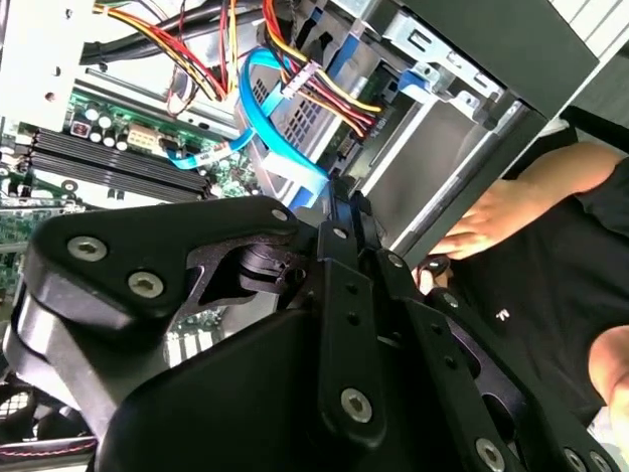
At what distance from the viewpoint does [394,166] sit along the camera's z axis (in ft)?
1.004

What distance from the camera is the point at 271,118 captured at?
27.0 cm

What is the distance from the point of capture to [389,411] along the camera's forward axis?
0.249ft

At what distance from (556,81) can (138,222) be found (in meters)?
0.214

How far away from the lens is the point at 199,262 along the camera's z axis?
9.0 cm

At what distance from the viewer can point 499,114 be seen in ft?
0.692

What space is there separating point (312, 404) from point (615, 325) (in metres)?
0.712

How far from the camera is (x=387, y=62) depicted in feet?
0.632

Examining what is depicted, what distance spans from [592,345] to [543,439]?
668 mm

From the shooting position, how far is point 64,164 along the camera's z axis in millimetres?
297

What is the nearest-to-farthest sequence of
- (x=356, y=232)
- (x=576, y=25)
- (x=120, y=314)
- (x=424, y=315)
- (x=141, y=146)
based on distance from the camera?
(x=120, y=314), (x=424, y=315), (x=356, y=232), (x=141, y=146), (x=576, y=25)

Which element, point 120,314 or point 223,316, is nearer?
point 120,314

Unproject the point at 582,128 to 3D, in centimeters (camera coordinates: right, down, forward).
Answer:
(56.4, -22.7, 82.7)

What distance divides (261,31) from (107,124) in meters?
0.129

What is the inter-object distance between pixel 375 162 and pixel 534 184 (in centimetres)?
38.7

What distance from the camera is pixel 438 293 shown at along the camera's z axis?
121 millimetres

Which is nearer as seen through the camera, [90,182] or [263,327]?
[263,327]

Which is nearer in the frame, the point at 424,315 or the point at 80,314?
the point at 80,314

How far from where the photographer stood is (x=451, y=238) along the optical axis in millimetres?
498

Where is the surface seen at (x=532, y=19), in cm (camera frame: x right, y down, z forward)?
(9.7, -9.6, 17.4)

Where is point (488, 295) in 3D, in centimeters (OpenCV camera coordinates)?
(34.0, 11.6, 77.4)

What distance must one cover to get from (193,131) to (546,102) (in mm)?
250

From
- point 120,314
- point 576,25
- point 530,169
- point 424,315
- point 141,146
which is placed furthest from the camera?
point 530,169
